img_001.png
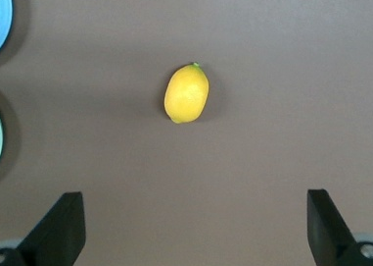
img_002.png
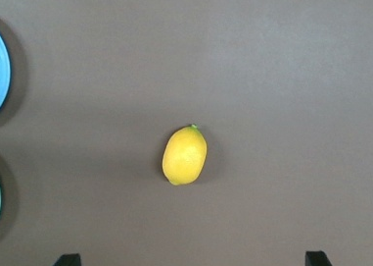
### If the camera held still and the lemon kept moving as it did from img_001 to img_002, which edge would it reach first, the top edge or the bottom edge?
the bottom edge

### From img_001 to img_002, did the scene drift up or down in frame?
down

